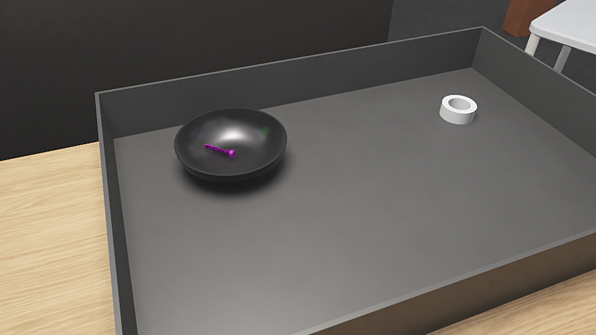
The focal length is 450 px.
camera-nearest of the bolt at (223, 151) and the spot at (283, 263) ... the spot at (283, 263)
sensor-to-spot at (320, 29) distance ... 101.0 centimetres
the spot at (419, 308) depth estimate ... 36.9 centimetres
